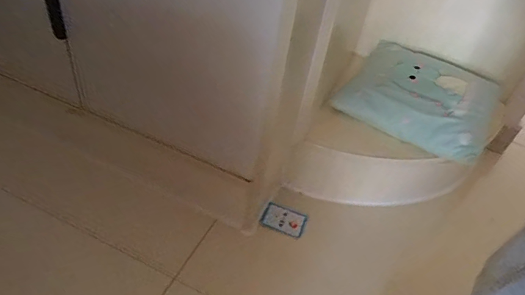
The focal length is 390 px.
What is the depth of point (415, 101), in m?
0.832
